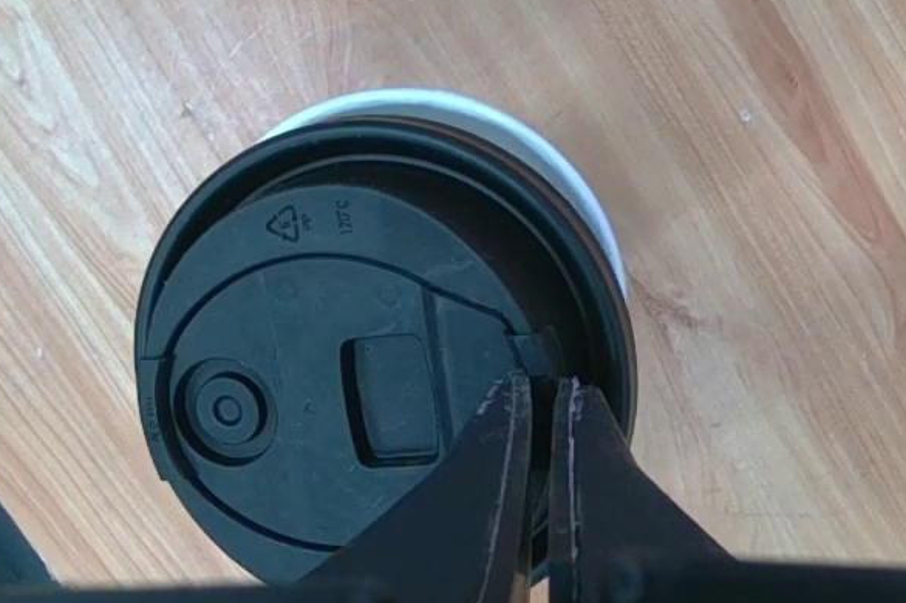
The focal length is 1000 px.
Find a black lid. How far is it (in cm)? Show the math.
Position in the image: (382, 269)
Edges: (143, 420), (584, 225)
Size in pixels = √((584 − 143)² + (420 − 225)²) = 482 px
Real size ≈ 7.9 cm
Distance from the camera = focal length × real size / size in pixels = 1000 × 7.9 / 482 = 16.4 cm
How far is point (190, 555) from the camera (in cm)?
30.5
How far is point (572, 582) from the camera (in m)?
0.077
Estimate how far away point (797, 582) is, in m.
0.034
